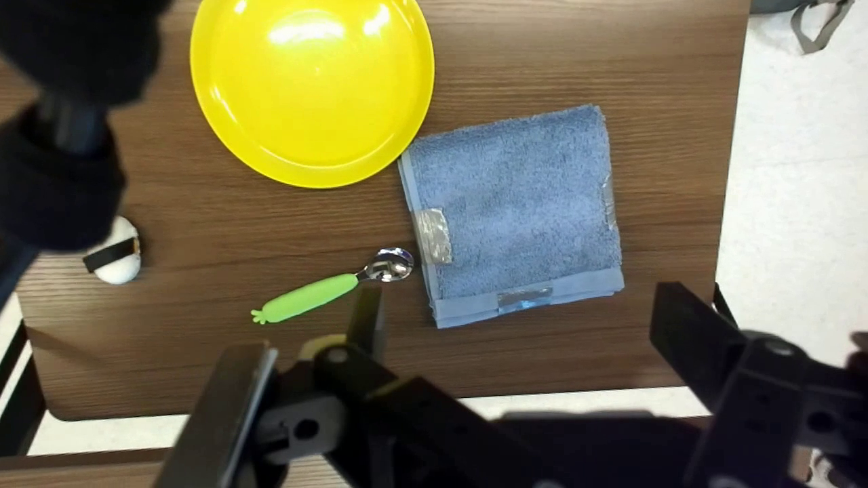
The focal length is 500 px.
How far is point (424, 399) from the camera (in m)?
0.09
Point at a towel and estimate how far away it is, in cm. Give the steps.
Position in the image: (521, 189)
Edges: (416, 236), (613, 196)
Apparent size = sqrt((613 - 416)^2 + (236 - 196)^2) = 201 px
Actual size ≈ 17.6 cm
Depth = focal length * actual size / apparent size = 500 * 17.6 / 201 = 43.8 cm
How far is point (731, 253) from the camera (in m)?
1.26
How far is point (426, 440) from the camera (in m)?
0.08
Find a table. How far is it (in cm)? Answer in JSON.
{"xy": [672, 203], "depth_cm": 45.7}
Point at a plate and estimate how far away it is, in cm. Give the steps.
Position in the image: (312, 95)
Edges: (195, 94), (432, 94)
Apparent size = 432 - 195 = 237 px
Actual size ≈ 18.7 cm
Depth = focal length * actual size / apparent size = 500 * 18.7 / 237 = 39.5 cm
